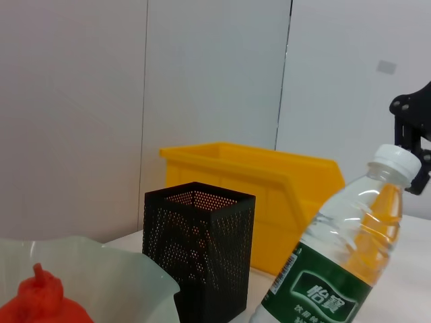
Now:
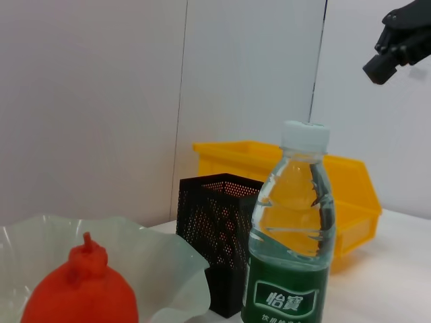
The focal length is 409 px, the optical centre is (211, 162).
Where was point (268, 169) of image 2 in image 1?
[241, 174]
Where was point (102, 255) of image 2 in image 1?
[57, 288]
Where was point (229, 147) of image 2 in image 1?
[198, 151]
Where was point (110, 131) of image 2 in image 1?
[67, 139]
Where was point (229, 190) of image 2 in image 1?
[199, 200]
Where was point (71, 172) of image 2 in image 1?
[24, 186]
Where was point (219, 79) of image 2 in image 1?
[185, 78]
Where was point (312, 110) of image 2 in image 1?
[281, 107]
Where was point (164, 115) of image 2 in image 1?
[127, 119]
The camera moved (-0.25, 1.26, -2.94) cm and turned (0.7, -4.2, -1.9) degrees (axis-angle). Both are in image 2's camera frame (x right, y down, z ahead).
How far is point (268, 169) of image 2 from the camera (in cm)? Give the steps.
Match in image 1: (241, 174)
Lens distortion: small
With the camera's turn undone = (241, 174) rotated by (-0.7, 4.2, 1.9) degrees = (271, 181)
Disparity in y = 181 - 169 = 12 px
Pixels from centre = 181 - 162 = 19 px
Depth = (focal length * move down - pixels from centre * move ahead) / disparity = (409 * 1.26 - 19 * (-2.94)) / 12 = (515.34 - (-55.86)) / 12 = 571.2 / 12 = 47.6 cm
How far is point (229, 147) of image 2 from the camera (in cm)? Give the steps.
Match in image 1: (198, 151)
Lens distortion: small
With the camera's turn undone = (198, 151) rotated by (-0.7, 4.2, 1.9) degrees = (228, 156)
Disparity in y = 156 - 147 = 9 px, too small to triangulate
Depth ≈ 60.1 cm
